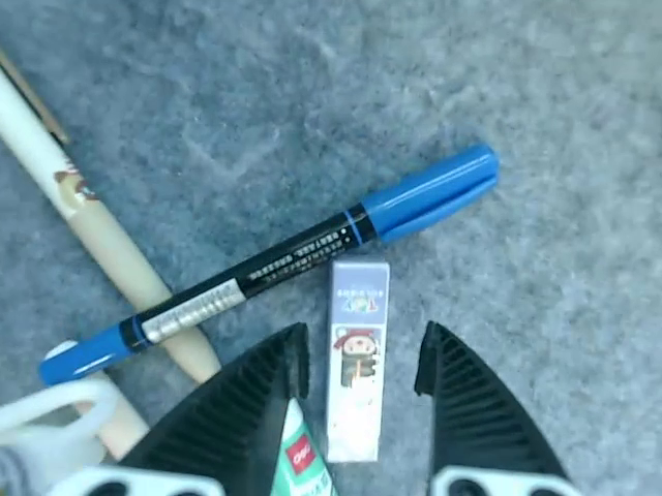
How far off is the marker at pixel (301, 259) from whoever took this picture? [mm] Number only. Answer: 133
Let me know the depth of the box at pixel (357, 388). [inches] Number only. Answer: 5.4
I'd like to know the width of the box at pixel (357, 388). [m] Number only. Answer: 0.016
